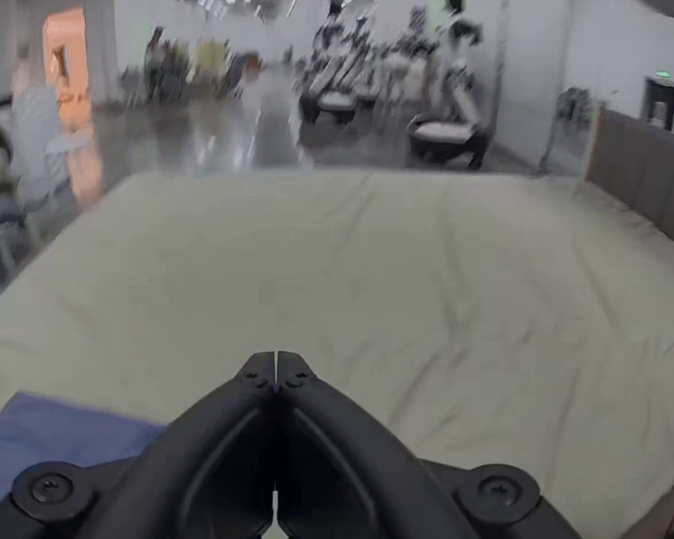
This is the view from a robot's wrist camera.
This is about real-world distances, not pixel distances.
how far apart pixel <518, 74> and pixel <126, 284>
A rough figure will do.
about 372cm
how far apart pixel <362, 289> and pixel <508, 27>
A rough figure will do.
about 367cm
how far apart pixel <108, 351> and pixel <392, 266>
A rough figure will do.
about 55cm
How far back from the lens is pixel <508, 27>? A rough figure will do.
about 256cm
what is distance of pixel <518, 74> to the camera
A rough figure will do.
about 268cm
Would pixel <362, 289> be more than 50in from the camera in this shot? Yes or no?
no
